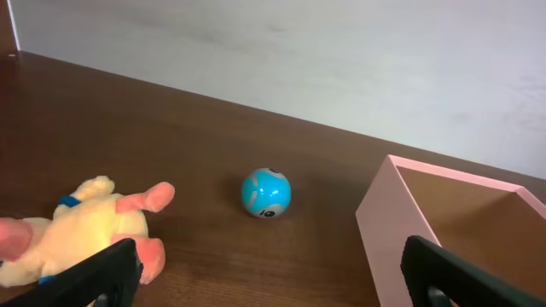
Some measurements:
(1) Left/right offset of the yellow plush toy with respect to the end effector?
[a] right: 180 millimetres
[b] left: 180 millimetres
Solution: [b] left: 180 millimetres
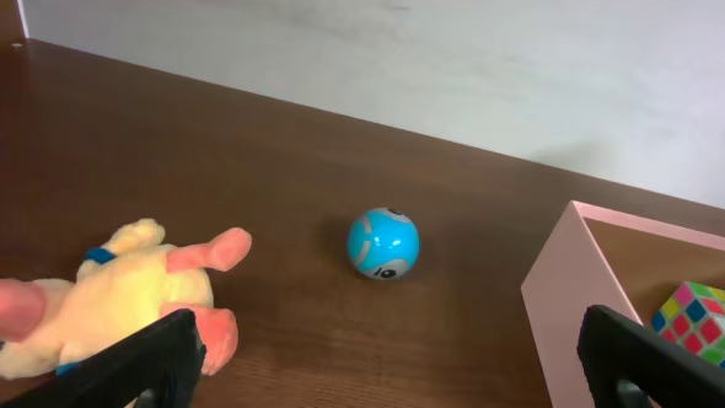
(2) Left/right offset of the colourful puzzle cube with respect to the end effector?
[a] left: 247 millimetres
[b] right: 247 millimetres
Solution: [b] right: 247 millimetres
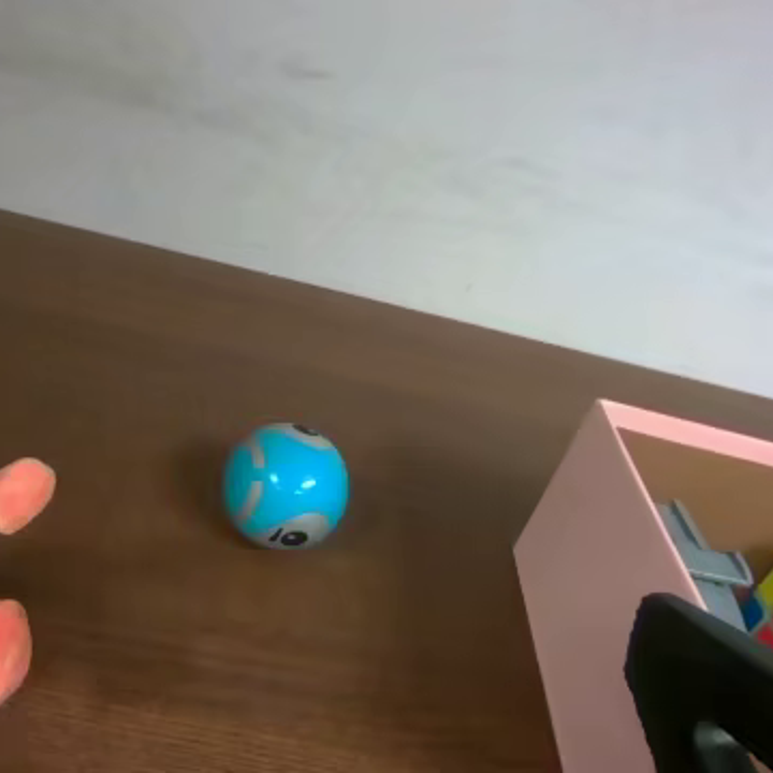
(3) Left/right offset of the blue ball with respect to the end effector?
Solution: Left: 8 millimetres.
